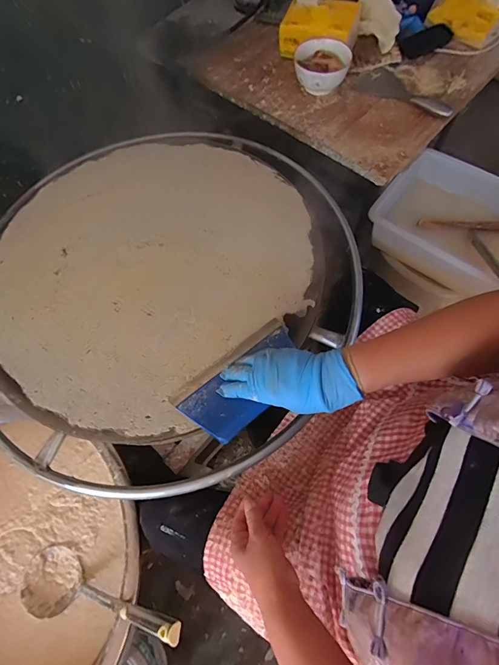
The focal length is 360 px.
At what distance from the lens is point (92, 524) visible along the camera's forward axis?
0.688 m

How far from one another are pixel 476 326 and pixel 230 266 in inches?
14.60

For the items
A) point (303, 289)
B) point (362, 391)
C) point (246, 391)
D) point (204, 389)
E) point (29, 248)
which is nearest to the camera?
point (362, 391)

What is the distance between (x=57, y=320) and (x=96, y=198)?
9.95 inches

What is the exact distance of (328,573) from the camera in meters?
0.440

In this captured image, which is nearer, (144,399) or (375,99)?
(144,399)

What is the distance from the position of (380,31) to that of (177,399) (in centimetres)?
96.4

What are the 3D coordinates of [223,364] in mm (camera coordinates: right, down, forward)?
(-38, 47, 512)

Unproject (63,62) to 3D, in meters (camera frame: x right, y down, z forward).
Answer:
(-0.482, -0.701, 0.924)

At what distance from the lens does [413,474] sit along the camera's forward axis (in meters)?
0.314

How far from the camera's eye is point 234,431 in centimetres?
42.3

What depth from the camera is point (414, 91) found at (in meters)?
0.791

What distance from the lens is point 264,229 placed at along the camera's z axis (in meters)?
0.622

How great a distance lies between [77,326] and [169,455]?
0.309m

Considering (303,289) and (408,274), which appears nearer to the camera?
(303,289)

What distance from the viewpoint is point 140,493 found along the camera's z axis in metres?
0.505

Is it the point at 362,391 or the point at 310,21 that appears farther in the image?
the point at 310,21

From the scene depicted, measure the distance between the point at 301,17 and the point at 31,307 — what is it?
0.843 metres

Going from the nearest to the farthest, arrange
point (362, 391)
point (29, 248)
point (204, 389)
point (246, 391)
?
point (362, 391) < point (246, 391) < point (204, 389) < point (29, 248)

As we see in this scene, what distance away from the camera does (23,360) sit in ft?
1.791

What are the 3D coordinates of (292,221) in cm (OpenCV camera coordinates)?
(7.5, -19.3, 62.2)

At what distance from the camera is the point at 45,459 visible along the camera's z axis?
1.728 feet

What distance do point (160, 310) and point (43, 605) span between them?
58.1 cm
